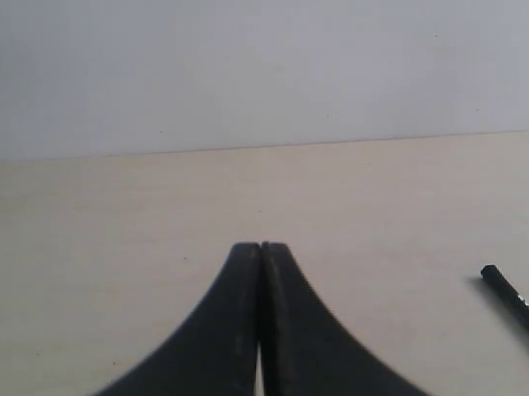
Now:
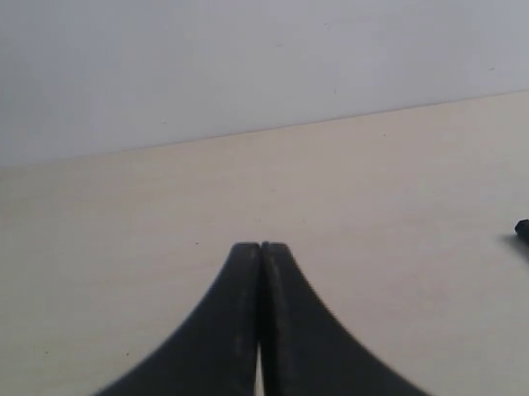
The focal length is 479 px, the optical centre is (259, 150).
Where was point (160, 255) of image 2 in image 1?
[150, 267]
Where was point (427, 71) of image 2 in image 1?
[415, 107]
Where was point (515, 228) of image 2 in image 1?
[481, 272]
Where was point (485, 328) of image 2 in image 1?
[445, 366]
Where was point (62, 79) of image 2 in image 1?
[67, 84]
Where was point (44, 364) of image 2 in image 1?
[36, 366]
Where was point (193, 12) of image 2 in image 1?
[200, 33]
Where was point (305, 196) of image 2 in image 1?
[290, 221]
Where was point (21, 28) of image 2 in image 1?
[33, 33]
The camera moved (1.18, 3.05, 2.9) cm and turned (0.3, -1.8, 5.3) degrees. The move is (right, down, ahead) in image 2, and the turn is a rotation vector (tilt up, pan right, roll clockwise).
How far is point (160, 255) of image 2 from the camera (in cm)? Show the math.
Match in image 1: (150, 267)
Lens distortion: small
Corrected for the turn = (150, 267) rotated by (-0.3, 1.8, -5.3) degrees = (177, 278)
Parallax in y = 278 - 255 = 23 px
Pixels from centre = 278 - 150 = 128 px
Depth = (focal length * move down - pixels from centre * move ahead) / parallax = (479 * 3.05 - 128 * 2.9) / 23 = (1460.95 - 371.2) / 23 = 1089.75 / 23 = 47.4 cm
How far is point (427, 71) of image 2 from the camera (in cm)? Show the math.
Match in image 1: (415, 107)
Lens distortion: small
Corrected for the turn = (415, 107) rotated by (-0.3, 1.8, -5.3) degrees = (427, 94)
Parallax in y = 94 - 71 = 23 px
Pixels from centre = 94 - 150 = -56 px
Depth = (focal length * move down - pixels from centre * move ahead) / parallax = (479 * 3.05 - (-56) * 2.9) / 23 = (1460.95 - (-162.4)) / 23 = 1623.35 / 23 = 70.6 cm
